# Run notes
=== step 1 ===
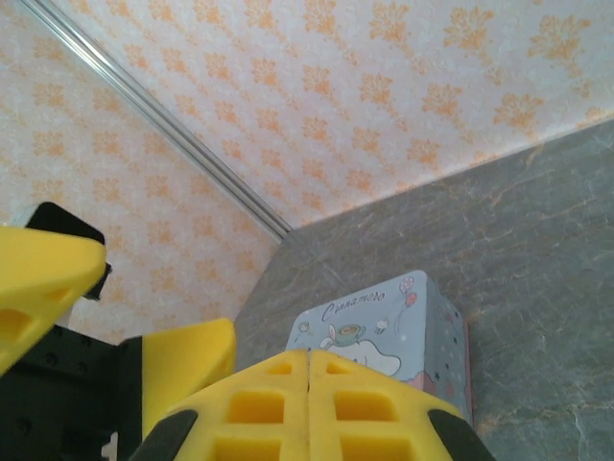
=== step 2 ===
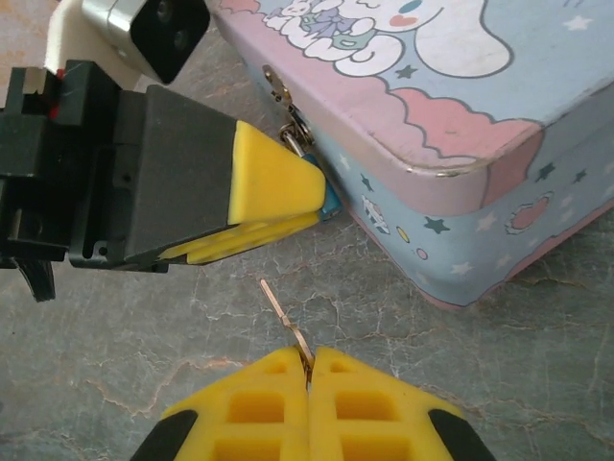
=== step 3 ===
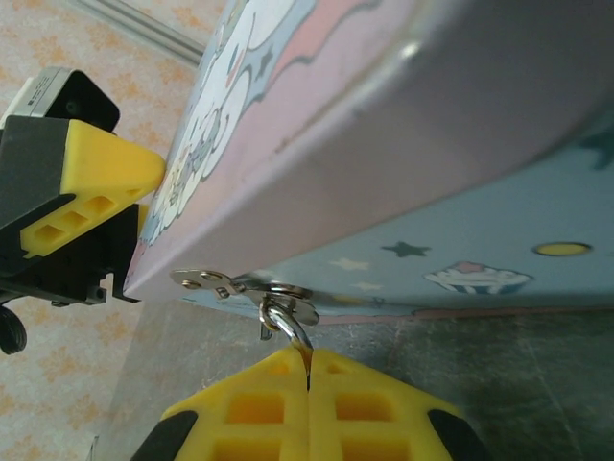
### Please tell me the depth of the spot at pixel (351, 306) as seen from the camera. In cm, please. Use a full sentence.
Looking through the camera, the spot at pixel (351, 306) is about 10.9 cm away.

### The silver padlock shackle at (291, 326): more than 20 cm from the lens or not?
nope

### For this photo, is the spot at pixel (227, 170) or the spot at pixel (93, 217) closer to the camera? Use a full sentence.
Out of the spot at pixel (227, 170) and the spot at pixel (93, 217), closest to the camera is the spot at pixel (227, 170).

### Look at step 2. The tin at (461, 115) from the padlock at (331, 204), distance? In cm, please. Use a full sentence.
The Euclidean distance from the tin at (461, 115) to the padlock at (331, 204) measures 6.7 cm.

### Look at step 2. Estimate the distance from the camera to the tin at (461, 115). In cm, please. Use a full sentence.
The distance between the camera and the tin at (461, 115) comes out to 8.7 cm.

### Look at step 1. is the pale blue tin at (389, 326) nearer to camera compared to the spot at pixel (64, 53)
yep

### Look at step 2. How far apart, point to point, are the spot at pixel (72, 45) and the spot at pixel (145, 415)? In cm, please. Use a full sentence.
From the spot at pixel (72, 45) to the spot at pixel (145, 415) it is 22.6 cm.

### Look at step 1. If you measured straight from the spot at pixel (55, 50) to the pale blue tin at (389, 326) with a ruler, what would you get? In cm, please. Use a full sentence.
From the spot at pixel (55, 50) to the pale blue tin at (389, 326) it is 79.5 cm.

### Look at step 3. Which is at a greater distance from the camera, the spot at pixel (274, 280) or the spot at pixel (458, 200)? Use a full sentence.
Out of the spot at pixel (274, 280) and the spot at pixel (458, 200), the one further from the camera is the spot at pixel (274, 280).

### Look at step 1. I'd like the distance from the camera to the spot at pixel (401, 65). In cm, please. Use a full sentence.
The spot at pixel (401, 65) appears at a camera distance of 50.1 cm.

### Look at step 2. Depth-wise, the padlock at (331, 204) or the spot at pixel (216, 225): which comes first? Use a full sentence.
The nearer to the camera, of the padlock at (331, 204) and the spot at pixel (216, 225), is the spot at pixel (216, 225).

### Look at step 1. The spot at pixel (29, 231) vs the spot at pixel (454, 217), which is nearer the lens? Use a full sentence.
Of the spot at pixel (29, 231) and the spot at pixel (454, 217), the one in front from the camera's view is the spot at pixel (29, 231).

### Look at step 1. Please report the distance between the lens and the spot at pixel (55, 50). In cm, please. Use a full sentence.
The camera is separated from the spot at pixel (55, 50) by 70.8 cm.

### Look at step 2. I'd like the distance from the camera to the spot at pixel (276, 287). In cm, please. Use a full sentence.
The range from the camera to the spot at pixel (276, 287) is 23.2 cm.

